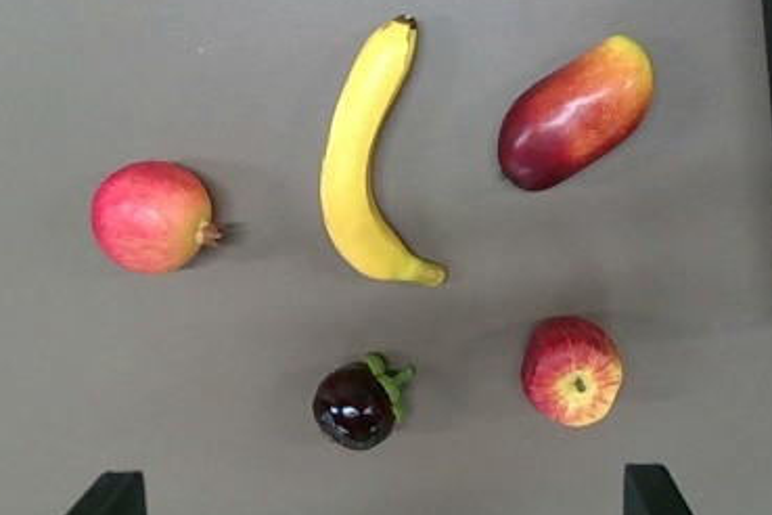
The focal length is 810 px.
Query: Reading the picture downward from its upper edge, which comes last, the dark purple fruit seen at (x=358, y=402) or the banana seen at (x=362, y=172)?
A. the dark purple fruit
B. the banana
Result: A
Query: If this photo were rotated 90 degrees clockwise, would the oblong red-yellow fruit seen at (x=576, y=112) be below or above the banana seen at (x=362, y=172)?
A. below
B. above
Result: A
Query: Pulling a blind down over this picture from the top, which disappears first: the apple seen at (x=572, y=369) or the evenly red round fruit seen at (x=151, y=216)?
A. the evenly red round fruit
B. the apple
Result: A
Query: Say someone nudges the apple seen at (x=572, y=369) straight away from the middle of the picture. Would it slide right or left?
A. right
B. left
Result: A
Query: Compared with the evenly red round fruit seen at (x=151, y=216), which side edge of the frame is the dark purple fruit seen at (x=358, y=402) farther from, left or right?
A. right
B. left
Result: B
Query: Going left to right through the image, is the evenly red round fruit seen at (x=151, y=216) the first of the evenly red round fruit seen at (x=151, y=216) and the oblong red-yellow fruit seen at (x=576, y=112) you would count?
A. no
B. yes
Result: B
